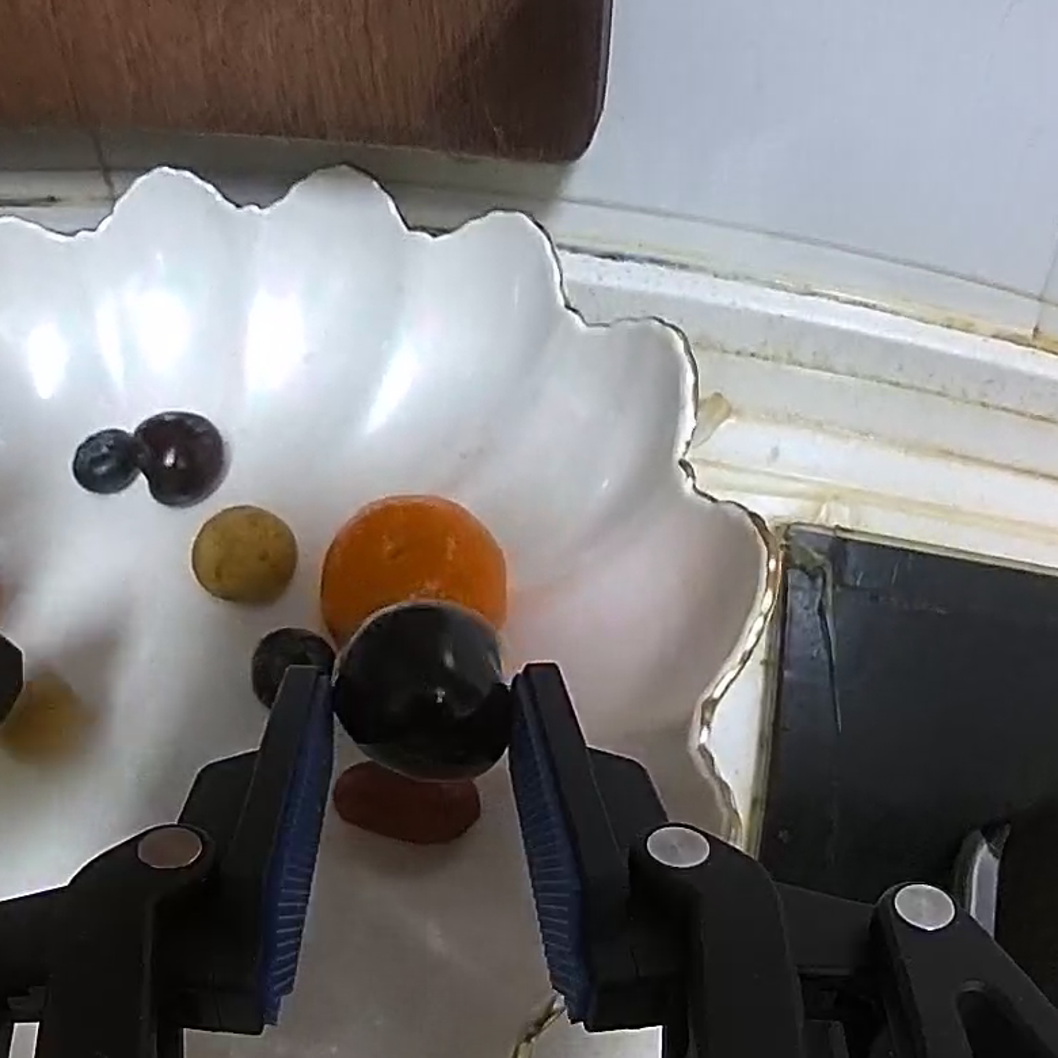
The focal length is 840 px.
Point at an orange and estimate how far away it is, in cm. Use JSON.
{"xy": [403, 550], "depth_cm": 19.2}
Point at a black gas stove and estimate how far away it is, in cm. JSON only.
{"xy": [967, 746], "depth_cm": 18.1}
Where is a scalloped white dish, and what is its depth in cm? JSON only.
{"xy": [357, 354], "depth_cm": 26.2}
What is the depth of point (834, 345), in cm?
24.1
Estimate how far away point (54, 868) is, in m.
0.174
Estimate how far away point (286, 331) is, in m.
0.267
